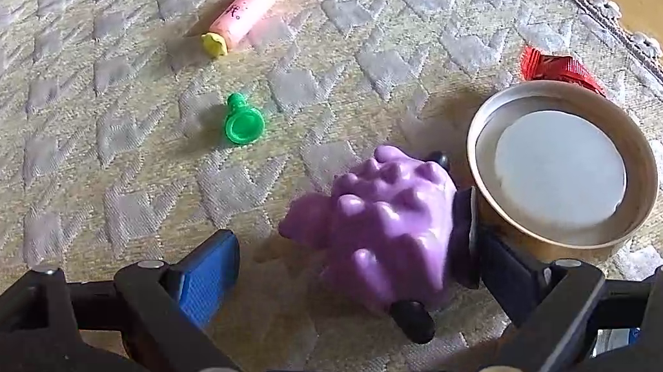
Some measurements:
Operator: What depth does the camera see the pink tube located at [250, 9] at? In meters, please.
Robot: The pink tube located at [250, 9] sits about 0.237 m away.
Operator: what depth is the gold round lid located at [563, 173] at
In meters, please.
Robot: I'd say 0.163 m.
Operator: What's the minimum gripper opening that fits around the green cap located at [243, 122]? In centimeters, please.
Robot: It's about 1.7 cm across.
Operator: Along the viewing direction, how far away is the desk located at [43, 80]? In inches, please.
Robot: The desk located at [43, 80] sits about 9.0 in away.
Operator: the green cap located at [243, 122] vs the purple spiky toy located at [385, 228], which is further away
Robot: The green cap is deeper.
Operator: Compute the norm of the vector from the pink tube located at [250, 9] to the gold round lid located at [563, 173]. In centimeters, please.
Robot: I get 16.7 cm.
